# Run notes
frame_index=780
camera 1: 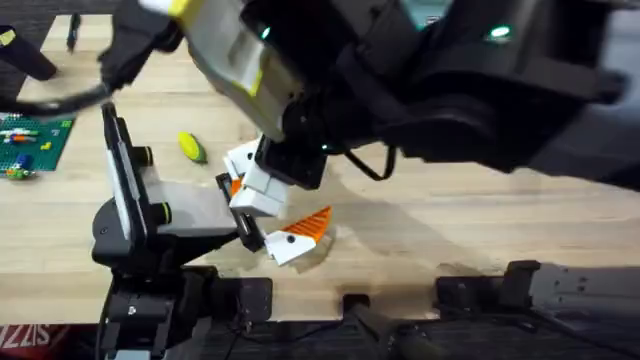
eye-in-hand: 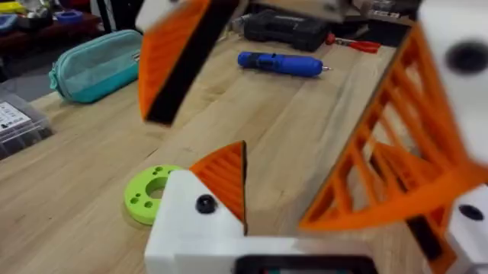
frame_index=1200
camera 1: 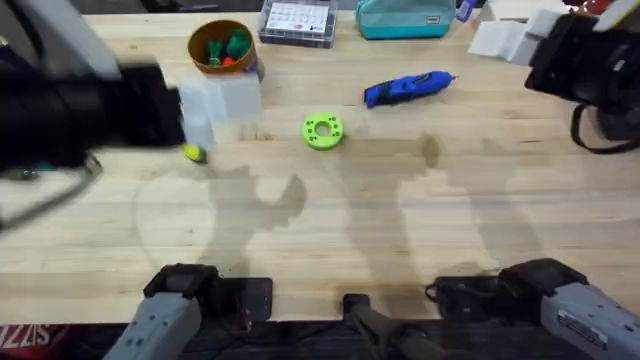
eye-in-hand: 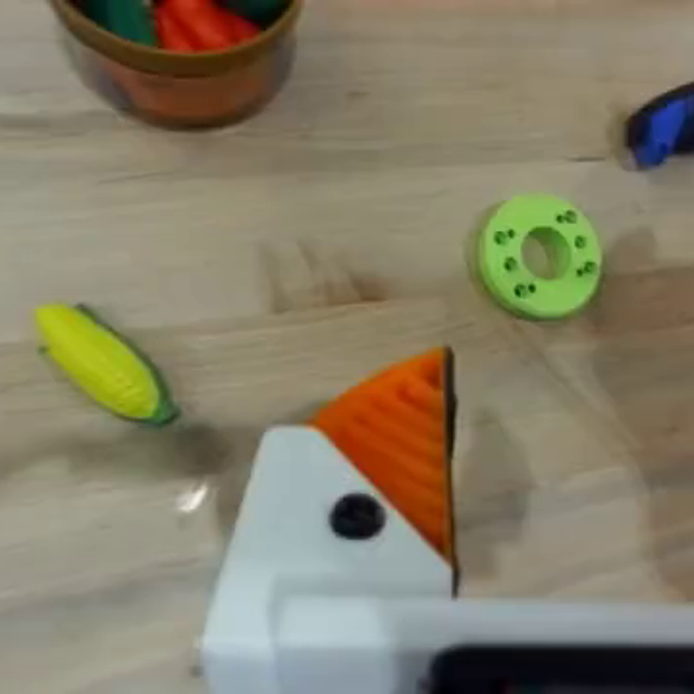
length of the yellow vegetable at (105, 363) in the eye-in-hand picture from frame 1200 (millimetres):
95
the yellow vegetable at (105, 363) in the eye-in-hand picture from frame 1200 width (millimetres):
37
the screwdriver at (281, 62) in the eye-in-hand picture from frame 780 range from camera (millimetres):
657
